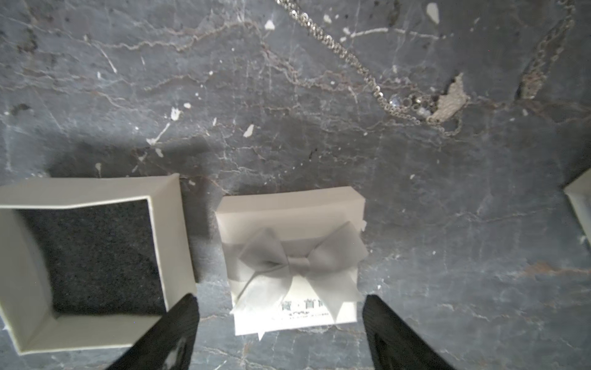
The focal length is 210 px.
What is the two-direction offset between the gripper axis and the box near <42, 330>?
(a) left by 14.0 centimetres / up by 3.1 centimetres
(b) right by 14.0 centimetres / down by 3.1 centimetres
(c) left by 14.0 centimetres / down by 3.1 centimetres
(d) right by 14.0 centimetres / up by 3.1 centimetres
c
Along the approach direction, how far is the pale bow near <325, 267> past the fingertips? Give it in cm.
1.5 centimetres.
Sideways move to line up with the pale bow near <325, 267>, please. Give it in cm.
Right by 1.5 centimetres.
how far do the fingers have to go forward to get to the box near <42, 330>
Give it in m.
0.006 metres.
